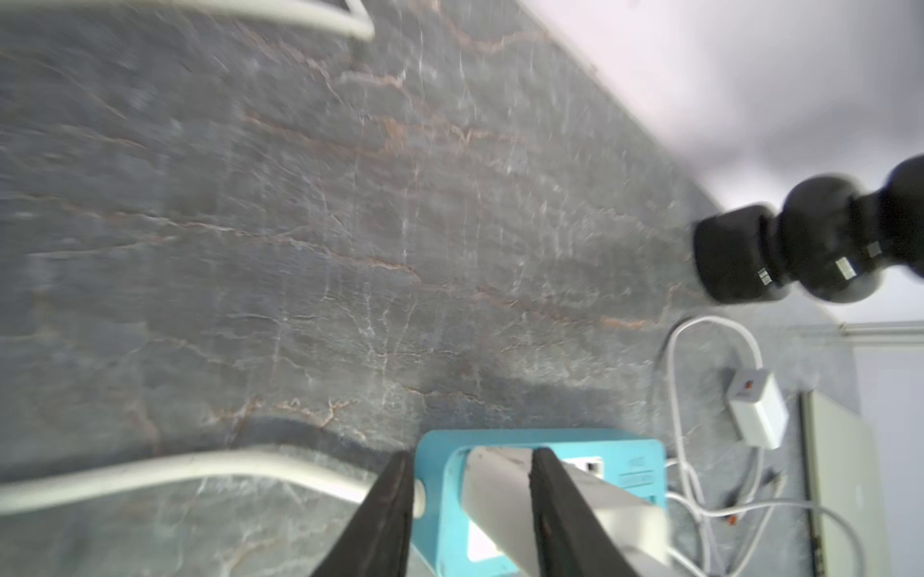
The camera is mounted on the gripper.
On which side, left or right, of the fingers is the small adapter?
right
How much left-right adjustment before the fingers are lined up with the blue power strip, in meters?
0.09 right
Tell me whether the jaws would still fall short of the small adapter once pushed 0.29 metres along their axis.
no
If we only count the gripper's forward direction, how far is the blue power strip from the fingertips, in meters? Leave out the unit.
0.06
